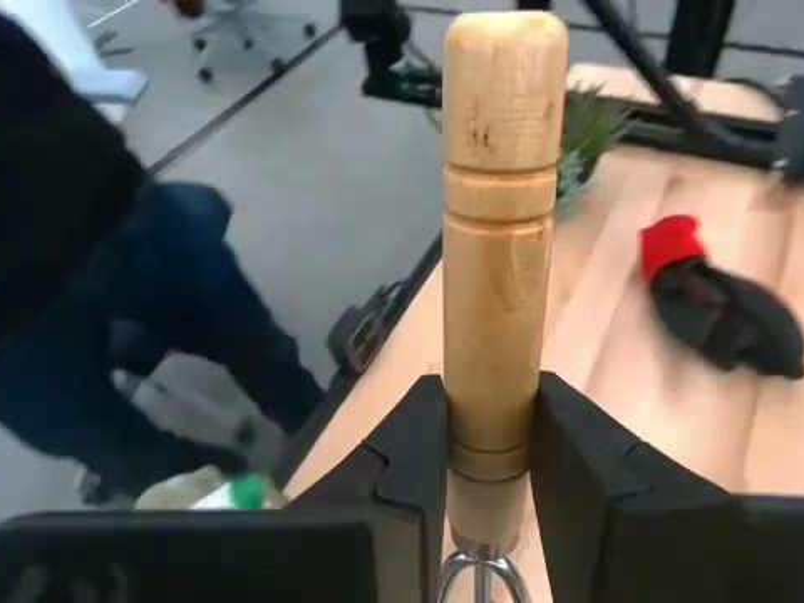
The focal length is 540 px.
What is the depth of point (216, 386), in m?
1.562
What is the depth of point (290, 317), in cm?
173.4
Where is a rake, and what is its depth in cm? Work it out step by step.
Position in the image: (496, 252)
Opposite edges: (442, 305), (544, 308)
Size in pixels = sqrt((544 - 442)^2 + (308 - 305)^2) = 102 px
Actual size: about 1.6 cm
Depth = focal length * actual size / size in pixels = 540 * 1.6 / 102 = 8.5 cm
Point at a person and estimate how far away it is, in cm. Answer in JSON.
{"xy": [0, 235], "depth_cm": 59.2}
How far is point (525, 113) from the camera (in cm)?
7.3
